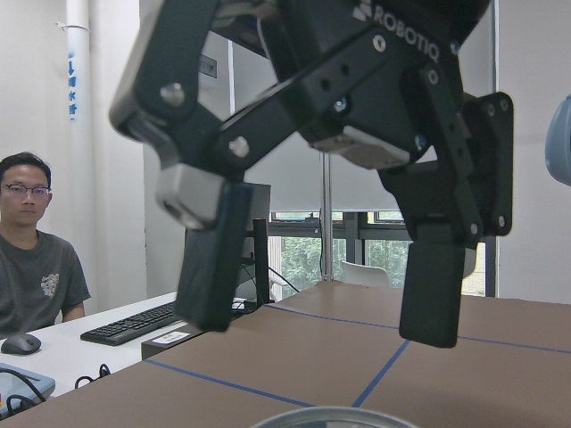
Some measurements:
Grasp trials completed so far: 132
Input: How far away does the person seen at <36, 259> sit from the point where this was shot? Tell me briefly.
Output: Close to 153.8 centimetres.
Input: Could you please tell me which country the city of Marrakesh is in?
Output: Morocco
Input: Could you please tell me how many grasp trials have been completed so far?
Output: So far, 132 grasp trials have been completed.
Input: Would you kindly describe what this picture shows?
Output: A black robotic gripper hangs over a brown surface marked with blue lines, while someone wearing glasses sits at a white desk on the left.
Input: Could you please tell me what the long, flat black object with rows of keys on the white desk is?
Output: It is a computer keyboard.
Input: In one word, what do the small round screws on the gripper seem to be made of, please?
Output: Metal
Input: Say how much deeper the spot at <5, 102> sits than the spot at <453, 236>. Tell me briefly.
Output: Approximately 207.7 centimetres.
